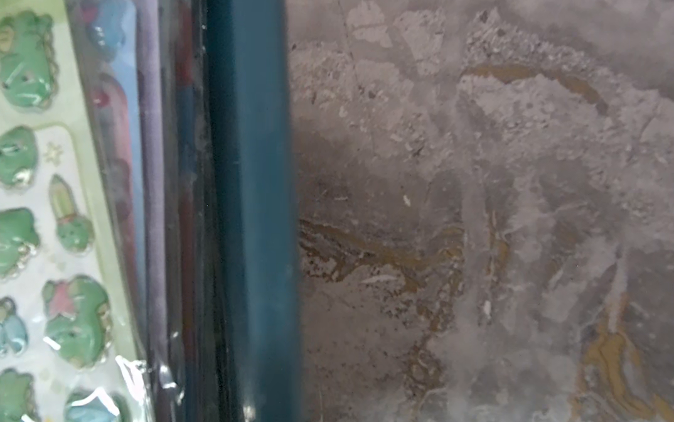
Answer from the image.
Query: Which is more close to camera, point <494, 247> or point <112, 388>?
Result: point <112, 388>
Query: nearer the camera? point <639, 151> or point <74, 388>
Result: point <74, 388>
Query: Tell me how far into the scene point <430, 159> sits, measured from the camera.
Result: 13.7 centimetres
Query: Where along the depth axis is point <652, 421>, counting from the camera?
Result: 12.9 centimetres
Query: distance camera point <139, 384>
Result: 8.3 centimetres
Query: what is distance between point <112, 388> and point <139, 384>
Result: 0.6 centimetres
